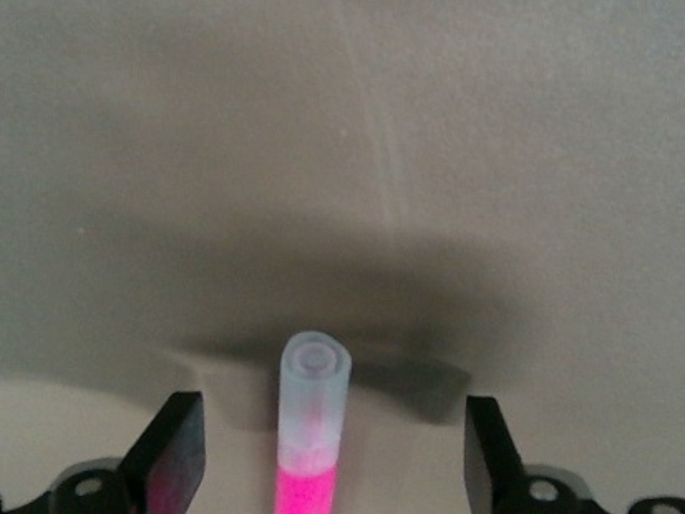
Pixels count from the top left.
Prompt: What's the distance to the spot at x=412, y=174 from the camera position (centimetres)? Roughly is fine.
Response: Relative to the camera, the spot at x=412, y=174 sits at a depth of 12 centimetres.

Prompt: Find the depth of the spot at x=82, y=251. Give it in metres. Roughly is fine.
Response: Measured from the camera, the spot at x=82, y=251 is 0.14 metres away.

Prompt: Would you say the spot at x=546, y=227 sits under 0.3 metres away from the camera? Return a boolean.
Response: true

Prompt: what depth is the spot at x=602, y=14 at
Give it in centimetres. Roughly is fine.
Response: From where the picture was taken, the spot at x=602, y=14 is about 10 centimetres away.

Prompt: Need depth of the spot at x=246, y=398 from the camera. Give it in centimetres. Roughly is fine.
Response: The estimated depth of the spot at x=246, y=398 from the camera is 17 centimetres.

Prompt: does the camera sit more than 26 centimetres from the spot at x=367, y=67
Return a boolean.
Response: false

